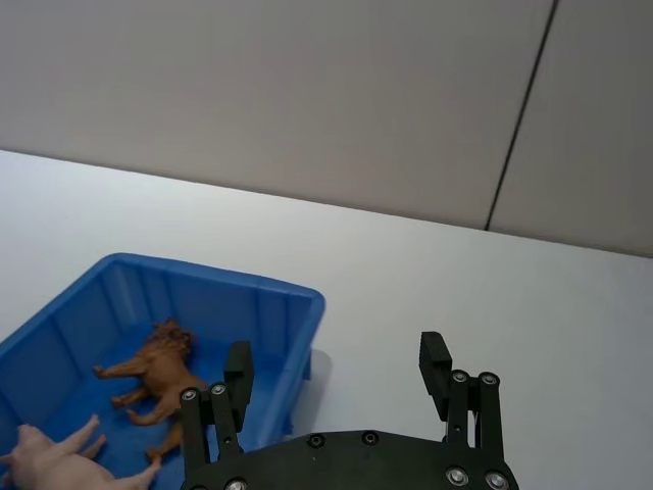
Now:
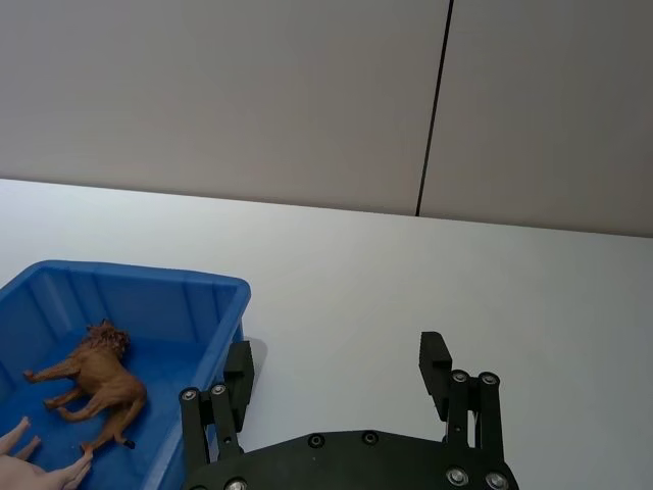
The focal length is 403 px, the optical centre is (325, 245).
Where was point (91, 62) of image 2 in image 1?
[167, 52]
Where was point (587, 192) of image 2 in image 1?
out of view
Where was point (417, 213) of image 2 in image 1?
[488, 227]
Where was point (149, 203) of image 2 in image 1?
[211, 197]
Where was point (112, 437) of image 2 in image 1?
[177, 445]
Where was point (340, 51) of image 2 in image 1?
[425, 51]
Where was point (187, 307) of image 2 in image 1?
[256, 314]
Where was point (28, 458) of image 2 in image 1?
[94, 457]
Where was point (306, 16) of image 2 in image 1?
[393, 13]
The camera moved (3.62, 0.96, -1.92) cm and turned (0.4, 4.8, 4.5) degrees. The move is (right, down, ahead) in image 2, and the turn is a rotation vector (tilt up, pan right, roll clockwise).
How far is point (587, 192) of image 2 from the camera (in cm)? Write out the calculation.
Same point in image 1: out of view, so can't triangulate
Depth by eye ≈ 48.0 cm
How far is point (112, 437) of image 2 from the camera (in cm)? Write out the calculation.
Same point in image 1: (177, 445)
Lens distortion: small
Without the rotation = (177, 445) rotated by (-0.4, -4.8, -4.5) degrees = (154, 468)
Parallax in x = 154 - 112 = 42 px
Pixels from centre = 154 - 325 = -171 px
Depth = (focal length * move right - pixels from centre * move ahead) / parallax = (403 * 3.62 - (-171) * (-1.92)) / 42 = (1458.86 - 328.32) / 42 = 1130.54 / 42 = 26.9 cm
